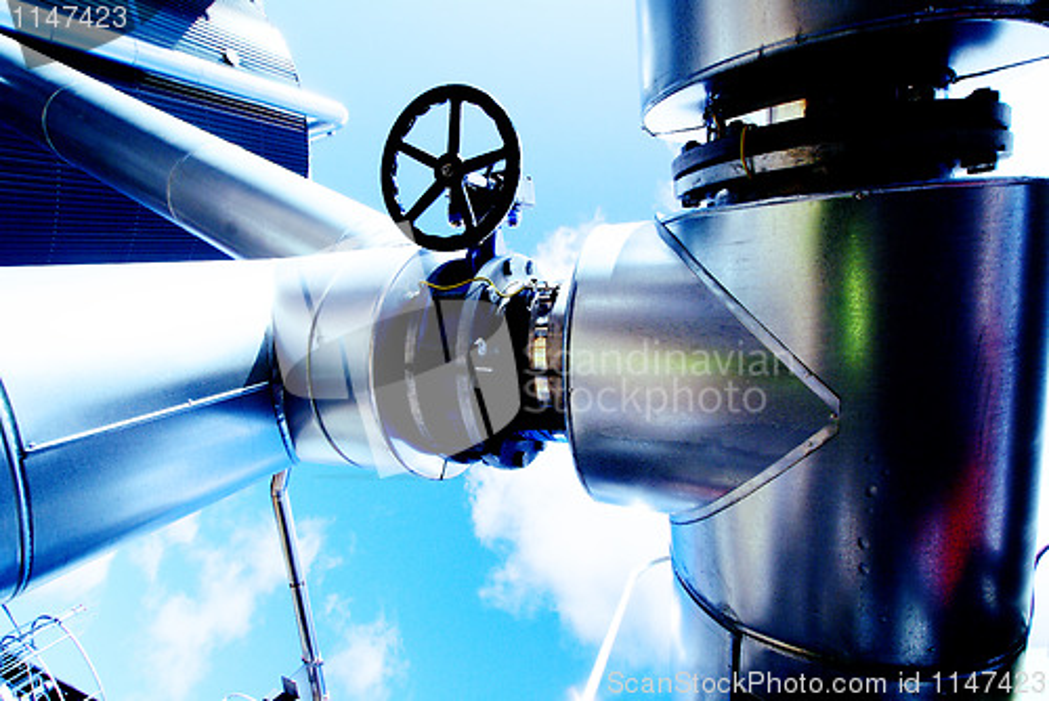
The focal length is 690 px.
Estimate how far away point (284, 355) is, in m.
1.512
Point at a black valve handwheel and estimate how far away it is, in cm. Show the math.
Pixel: (454, 171)
Opposite edges: (452, 250), (458, 87)
Apparent size = √((458 - 452)² + (250 - 87)²) = 163 px
Real size ≈ 34.0 cm
Depth = focal length × real size / apparent size = 690 × 34.0 / 163 = 143.9 cm
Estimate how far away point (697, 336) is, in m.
1.068
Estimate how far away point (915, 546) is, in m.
0.972
